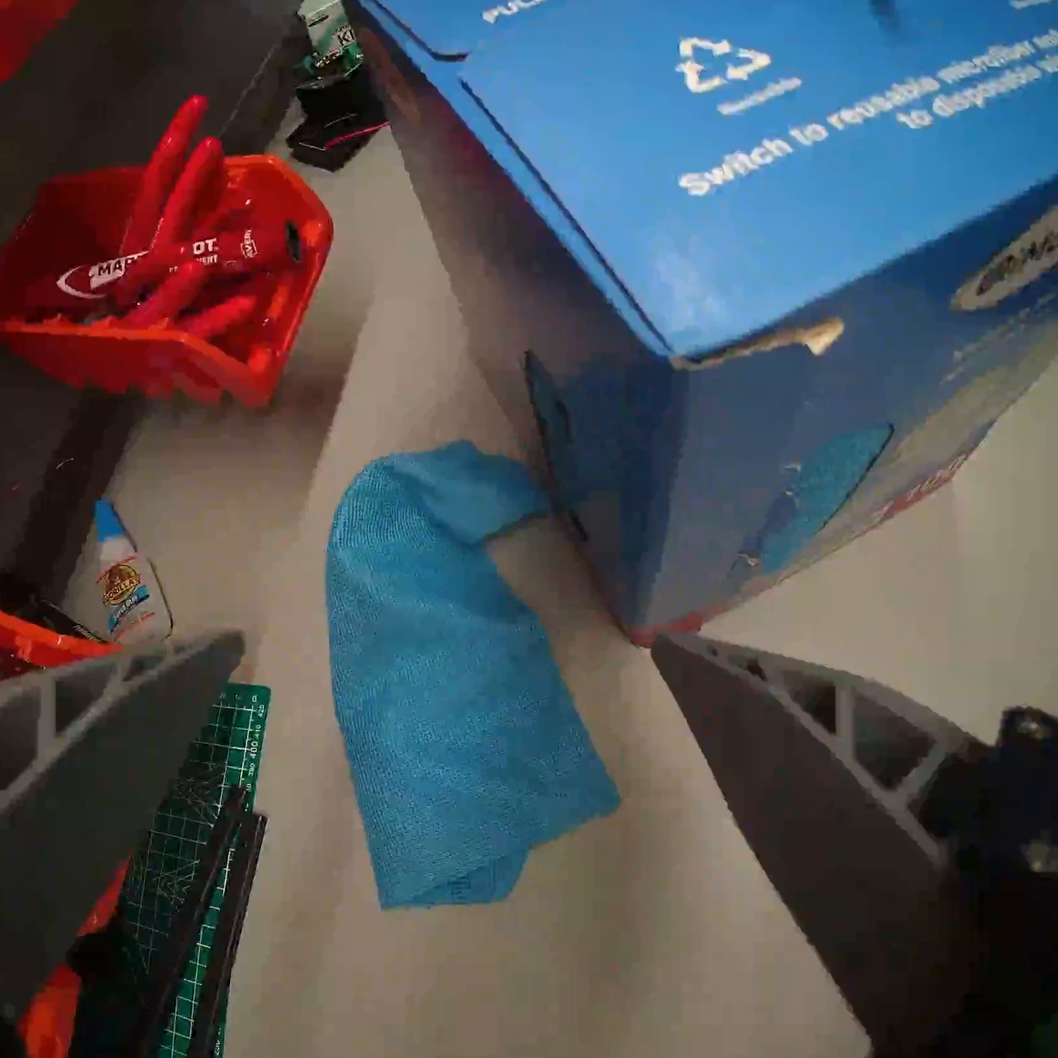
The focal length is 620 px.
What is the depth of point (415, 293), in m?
0.419
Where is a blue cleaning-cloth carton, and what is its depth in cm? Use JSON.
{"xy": [824, 145], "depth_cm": 9.3}
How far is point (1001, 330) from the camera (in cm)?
12.4
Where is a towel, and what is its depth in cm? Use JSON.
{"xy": [452, 705], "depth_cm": 29.2}
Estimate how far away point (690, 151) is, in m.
0.099
